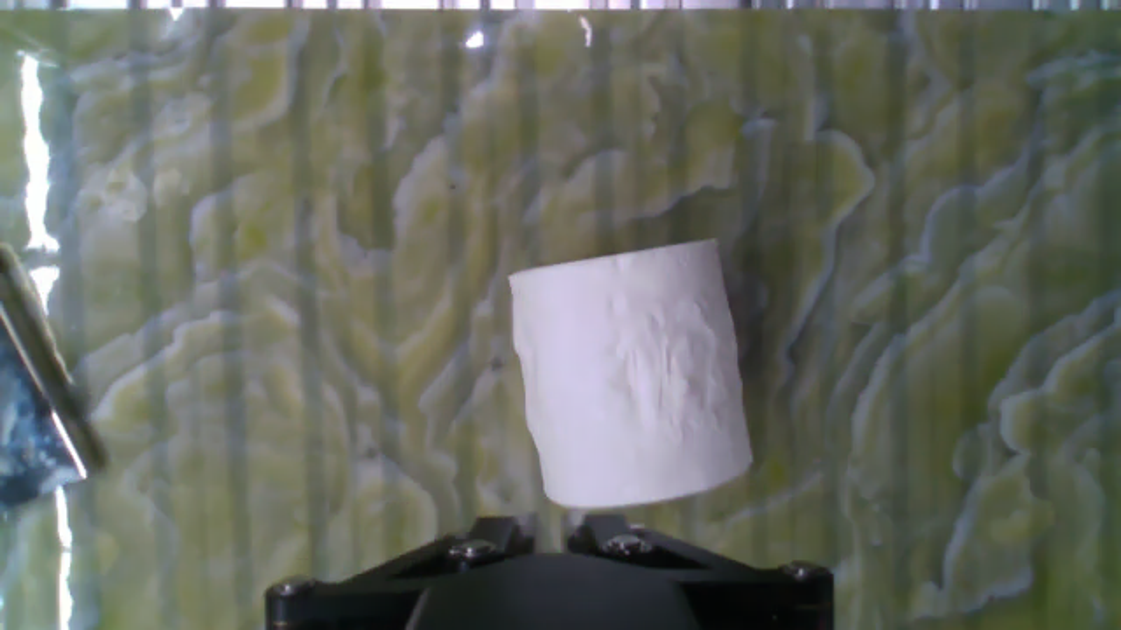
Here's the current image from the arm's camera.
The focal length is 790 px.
The real width of the soft white paper roll located at (x=624, y=333) is roughly 4 in.
